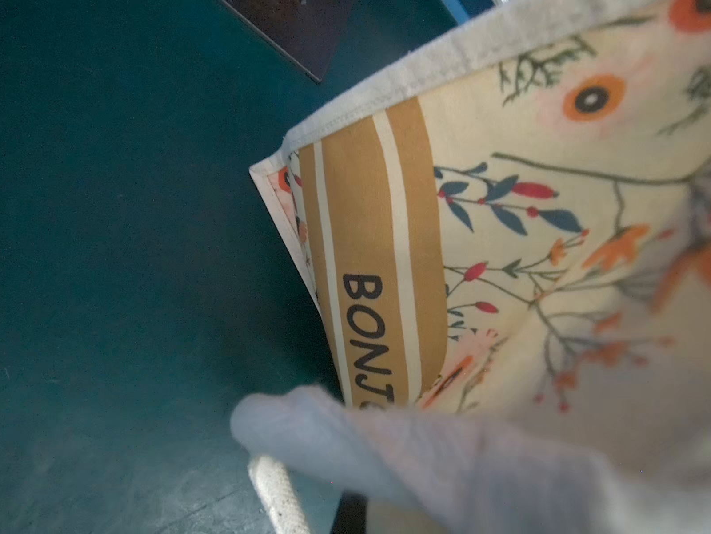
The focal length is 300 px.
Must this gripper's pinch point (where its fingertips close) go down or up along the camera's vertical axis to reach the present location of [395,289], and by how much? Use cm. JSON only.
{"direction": "up", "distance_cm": 4.2}

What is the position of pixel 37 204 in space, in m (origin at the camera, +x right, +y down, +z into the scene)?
(-0.182, -0.033, 0.182)

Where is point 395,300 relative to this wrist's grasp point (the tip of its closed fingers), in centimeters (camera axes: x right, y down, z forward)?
(1.6, -3.6, 6.6)

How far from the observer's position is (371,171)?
13.6cm

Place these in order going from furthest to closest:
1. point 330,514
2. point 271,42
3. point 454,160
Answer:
point 271,42 > point 330,514 > point 454,160

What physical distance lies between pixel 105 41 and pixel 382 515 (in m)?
0.295

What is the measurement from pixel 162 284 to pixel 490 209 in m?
0.203

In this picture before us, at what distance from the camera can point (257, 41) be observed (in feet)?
0.859

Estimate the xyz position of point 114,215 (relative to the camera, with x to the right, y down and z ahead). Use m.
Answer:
(-0.151, -0.030, 0.198)

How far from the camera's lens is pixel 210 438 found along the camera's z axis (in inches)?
7.98

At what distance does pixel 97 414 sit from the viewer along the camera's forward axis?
179 mm

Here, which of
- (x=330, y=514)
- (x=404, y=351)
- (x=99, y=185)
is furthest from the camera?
(x=330, y=514)

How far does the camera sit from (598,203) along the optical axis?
0.107 meters

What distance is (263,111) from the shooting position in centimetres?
25.5

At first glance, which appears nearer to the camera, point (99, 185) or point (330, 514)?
point (99, 185)

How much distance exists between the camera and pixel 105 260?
7.56 inches

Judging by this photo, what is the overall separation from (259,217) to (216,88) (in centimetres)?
9.7

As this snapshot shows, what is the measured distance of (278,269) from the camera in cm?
24.1

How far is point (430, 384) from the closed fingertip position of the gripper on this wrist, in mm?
85

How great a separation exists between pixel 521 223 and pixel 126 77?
262 millimetres

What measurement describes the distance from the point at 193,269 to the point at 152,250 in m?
0.026

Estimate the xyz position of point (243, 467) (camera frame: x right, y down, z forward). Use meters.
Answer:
(-0.077, 0.131, 0.209)

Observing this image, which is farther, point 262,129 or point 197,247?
point 262,129

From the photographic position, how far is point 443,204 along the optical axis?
132mm

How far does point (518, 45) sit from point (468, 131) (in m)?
0.028

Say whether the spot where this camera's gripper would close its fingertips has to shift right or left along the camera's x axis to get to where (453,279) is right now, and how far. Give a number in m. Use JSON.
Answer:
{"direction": "right", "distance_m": 0.043}
